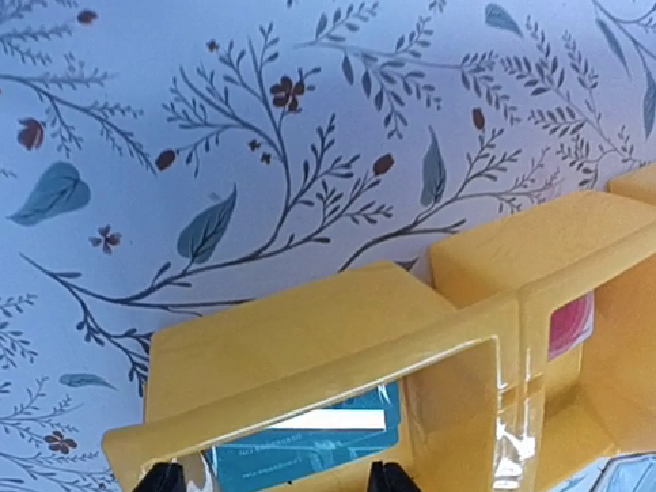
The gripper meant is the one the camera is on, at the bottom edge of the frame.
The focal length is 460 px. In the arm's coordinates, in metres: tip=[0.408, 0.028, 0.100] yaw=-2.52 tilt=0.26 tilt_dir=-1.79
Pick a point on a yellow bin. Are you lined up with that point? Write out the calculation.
Yellow bin: pixel (245, 369)
Spot straight below the gripper: (263, 434)
Offset right in the picture: about -0.001 m
Offset up in the picture: about 0.007 m
Picture right, in the arm's axes = (cos(yaw), sin(yaw)) = (cos(-2.52), sin(-2.52)) = (-0.813, -0.582)
Picture up, in the arm's axes = (-sin(yaw), cos(yaw)) = (0.582, -0.813)
Move = offset right * picture right + offset up * picture up = -0.001 * (-0.813, -0.582) + 0.007 * (0.582, -0.813) = (0.005, -0.005) m
Goal = tip + move = (0.408, 0.028) + (0.005, -0.005) = (0.413, 0.023) m
Distance to move = sqrt(0.005^2 + (-0.005)^2) = 0.007 m
Lined up (within 0.02 m)? 0.007 < 0.02, so yes
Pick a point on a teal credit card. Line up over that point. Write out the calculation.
Teal credit card: pixel (272, 457)
Spot straight below the gripper: (263, 434)
Offset right in the picture: about 0.013 m
Offset up in the picture: about -0.061 m
Picture right, in the arm's axes = (cos(yaw), sin(yaw)) = (cos(-2.52), sin(-2.52)) = (-0.813, -0.582)
Picture up, in the arm's axes = (-sin(yaw), cos(yaw)) = (0.582, -0.813)
Move = offset right * picture right + offset up * picture up = 0.013 * (-0.813, -0.582) + (-0.061) * (0.582, -0.813) = (-0.046, 0.042) m
Goal = tip + move = (0.408, 0.028) + (-0.046, 0.042) = (0.362, 0.070) m
Distance to move = sqrt((-0.046)^2 + 0.042^2) = 0.062 m
Already lined up (within 0.02 m)? 0.062 >= 0.02, so no
